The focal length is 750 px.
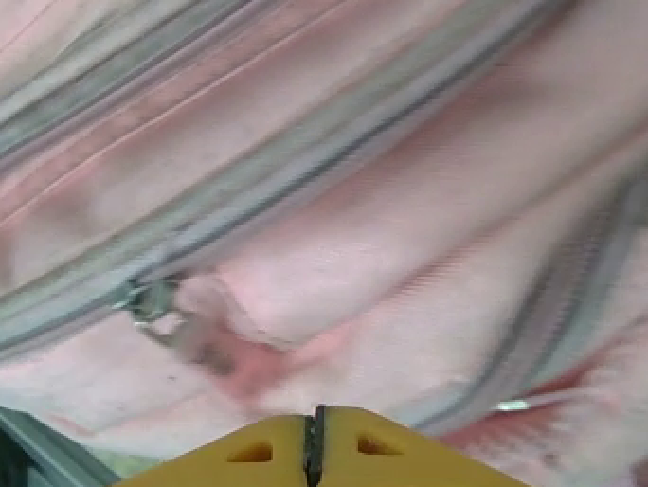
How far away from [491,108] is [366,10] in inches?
1.06

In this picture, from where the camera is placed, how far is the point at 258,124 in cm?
12.8

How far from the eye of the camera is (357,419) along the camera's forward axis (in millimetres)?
88

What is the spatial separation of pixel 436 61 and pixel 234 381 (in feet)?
0.264

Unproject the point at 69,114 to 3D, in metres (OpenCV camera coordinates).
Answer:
(-0.049, -0.025, 0.141)

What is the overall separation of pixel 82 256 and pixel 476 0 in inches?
3.45

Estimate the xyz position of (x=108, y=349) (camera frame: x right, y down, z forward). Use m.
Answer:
(-0.046, 0.023, 0.162)

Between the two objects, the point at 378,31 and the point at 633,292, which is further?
the point at 633,292

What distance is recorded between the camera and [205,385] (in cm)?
16.1

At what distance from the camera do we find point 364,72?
0.120m

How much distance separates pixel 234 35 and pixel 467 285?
0.199 feet

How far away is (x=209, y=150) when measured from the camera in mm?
133

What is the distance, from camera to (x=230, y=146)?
130 millimetres

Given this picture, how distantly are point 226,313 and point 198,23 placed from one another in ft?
0.186

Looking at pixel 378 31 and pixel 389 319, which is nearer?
pixel 378 31

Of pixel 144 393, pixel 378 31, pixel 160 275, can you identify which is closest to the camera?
pixel 378 31

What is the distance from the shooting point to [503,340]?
5.56 inches

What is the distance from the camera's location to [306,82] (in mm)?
125

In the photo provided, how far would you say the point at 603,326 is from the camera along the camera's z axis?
0.504 ft

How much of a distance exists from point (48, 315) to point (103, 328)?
1.1 centimetres

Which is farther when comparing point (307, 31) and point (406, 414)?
point (406, 414)

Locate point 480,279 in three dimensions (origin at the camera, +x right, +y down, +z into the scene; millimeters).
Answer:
(28, 6, 135)

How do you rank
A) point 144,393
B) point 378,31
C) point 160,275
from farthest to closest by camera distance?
1. point 144,393
2. point 160,275
3. point 378,31
